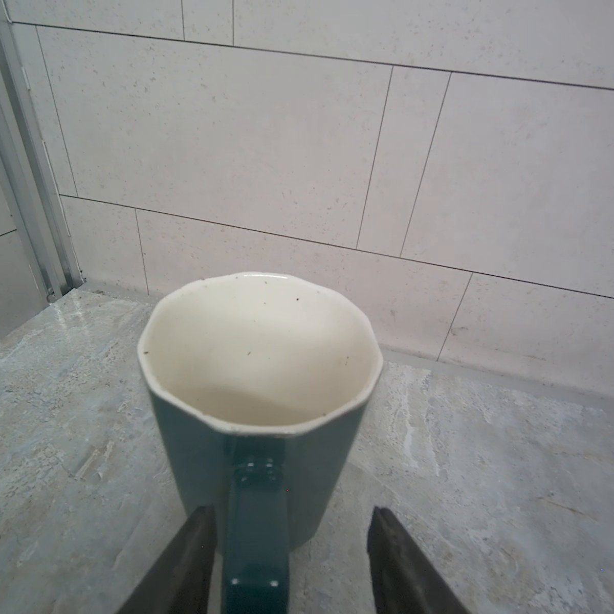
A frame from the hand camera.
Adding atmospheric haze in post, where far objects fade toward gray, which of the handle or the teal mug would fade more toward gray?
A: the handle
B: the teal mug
B
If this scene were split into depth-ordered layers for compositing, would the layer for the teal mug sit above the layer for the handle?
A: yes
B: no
B
